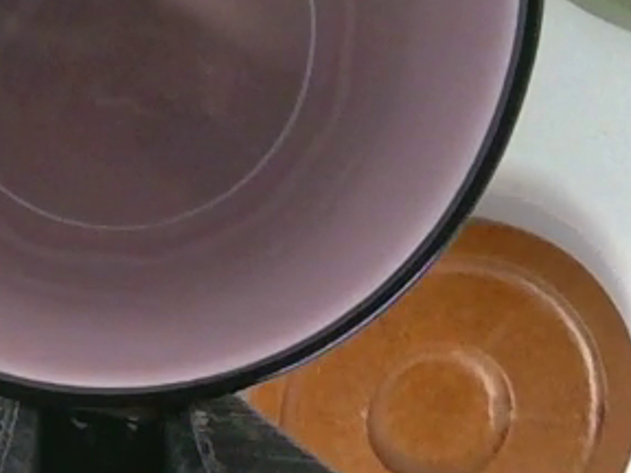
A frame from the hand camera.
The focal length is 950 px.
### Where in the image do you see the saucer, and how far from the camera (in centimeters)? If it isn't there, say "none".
[461, 390], 27.5 cm

